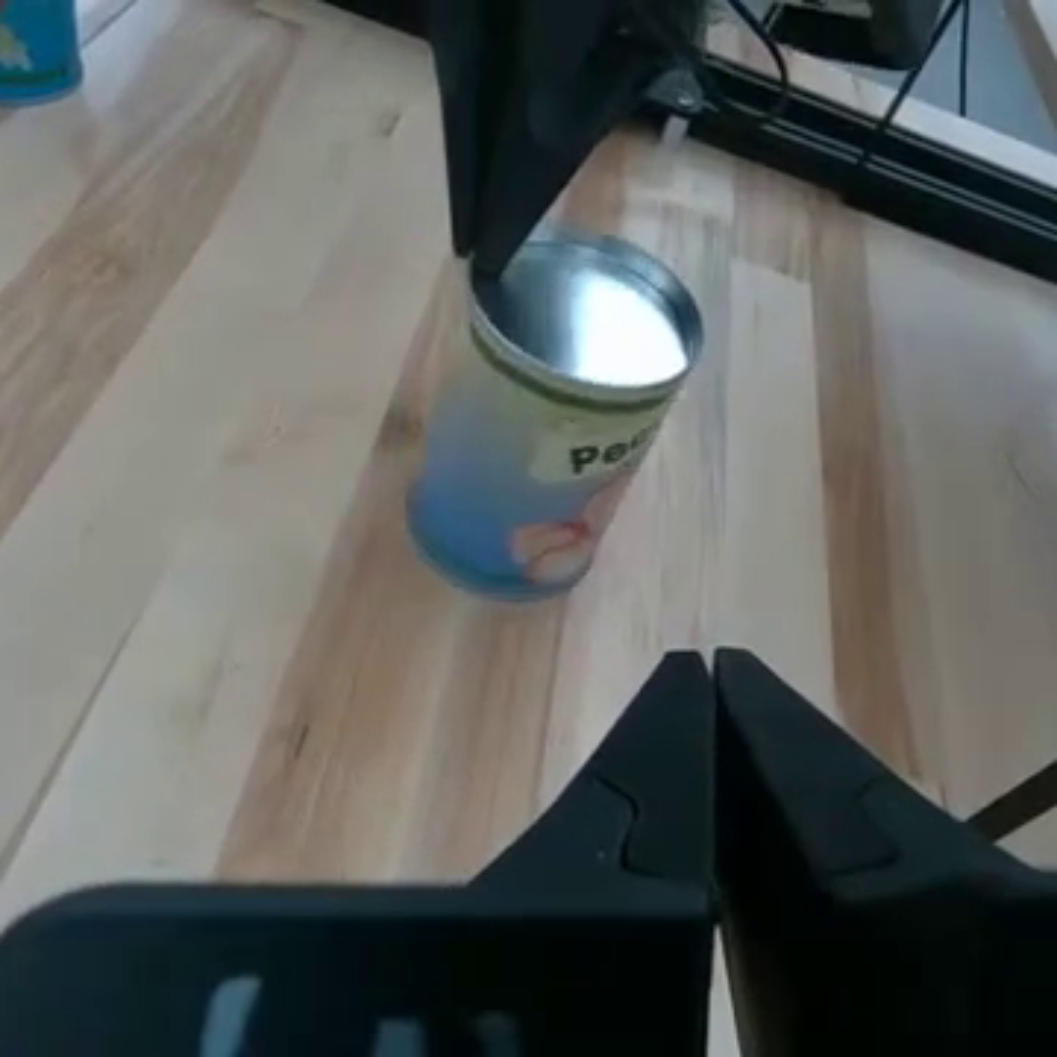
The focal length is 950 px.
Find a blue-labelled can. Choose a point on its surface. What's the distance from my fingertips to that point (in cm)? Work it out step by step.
Where the fingertips would meet: pixel (696, 695), depth ≈ 10.9 cm
Blue-labelled can: pixel (582, 336), depth ≈ 25.2 cm
Forward = object depth - fingertip depth = 25.2 - 10.9 = 14.3 cm
Right of the fingertips ≈ -1.6 cm
Down from the fingertips ≈ -7.0 cm
Total distance = √(forward² + right² + down²) = √(14.3² + (-1.6)² + (-7.0)²) = 16.0 cm
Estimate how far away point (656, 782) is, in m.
0.072
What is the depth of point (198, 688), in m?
0.264
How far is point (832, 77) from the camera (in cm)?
62.5
